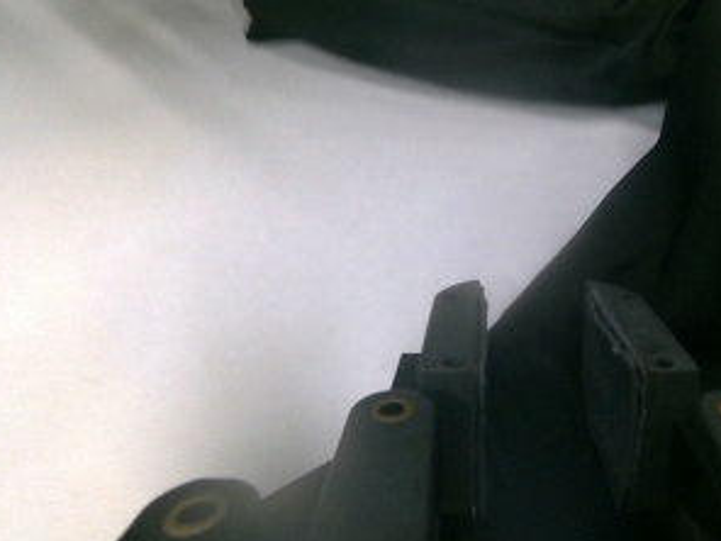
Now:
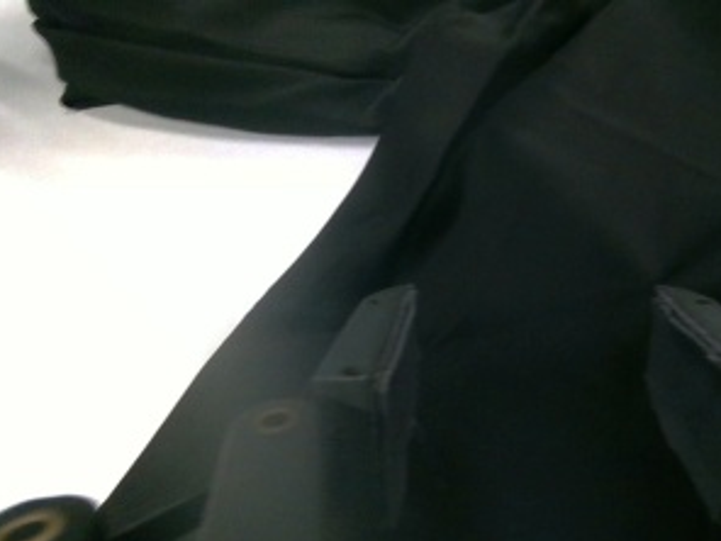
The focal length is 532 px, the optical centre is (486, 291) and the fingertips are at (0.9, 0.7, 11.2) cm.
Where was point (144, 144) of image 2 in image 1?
[328, 92]
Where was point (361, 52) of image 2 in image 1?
[587, 11]
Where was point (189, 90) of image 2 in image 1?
[384, 36]
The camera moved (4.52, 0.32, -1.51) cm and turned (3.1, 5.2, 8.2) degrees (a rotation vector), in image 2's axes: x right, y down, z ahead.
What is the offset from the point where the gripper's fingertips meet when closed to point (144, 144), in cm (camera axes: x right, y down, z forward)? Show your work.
Same point in image 1: (328, 92)
Lens distortion: small
Without the rotation = (328, 92) rotated by (-3.1, -5.2, -8.2) degrees = (252, 146)
Parallax in x = 252 − 144 = 108 px
Pixels from centre = 252 − 486 = -234 px
Depth = (focal length × move right − pixels from centre × move ahead) ÷ parallax = (532 × 4.52 − (-234) × (-1.51)) ÷ 108 = (2404.64 − 353.34) ÷ 108 = 2051.3 ÷ 108 = 19.0 cm
Right of the camera = (x − centre x) × depth ÷ focal length = (144 − 486) × 19.0 ÷ 532 = -12.2 cm
Down from the camera = (y − centre y) × depth ÷ focal length = (144 − 291) × 19.0 ÷ 532 = -5.2 cm
Offset = (right, down, depth) − fingertips = (-12.2, -5.2, 19.0) − (0.9, 0.7, 11.2) = (-13.1, -5.9, 7.8) cm
Would the fingertips close on that exact spot? no
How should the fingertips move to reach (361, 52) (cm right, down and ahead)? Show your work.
Same point in image 1: (587, 11)
Lens distortion: small
Without the rotation = (587, 11) rotated by (-3.1, -5.2, -8.2) degrees = (499, 42)
Parallax in x = 499 − 361 = 138 px
Pixels from centre = 499 − 486 = 13 px
Depth = (focal length × move right − pixels from centre × move ahead) ÷ parallax = (532 × 4.52 − 13 × (-1.51)) ÷ 138 = (2404.64 − (-19.63)) ÷ 138 = 2424.27 ÷ 138 = 17.6 cm
Right of the camera = (x − centre x) × depth ÷ focal length = (361 − 486) × 17.6 ÷ 532 = -4.1 cm
Down from the camera = (y − centre y) × depth ÷ focal length = (52 − 291) × 17.6 ÷ 532 = -7.9 cm
Offset = (right, down, depth) − fingertips = (-4.1, -7.9, 17.6) − (0.9, 0.7, 11.2) = (-5.0, -8.6, 6.4) cm
Would the fingertips close on that exact spot? no
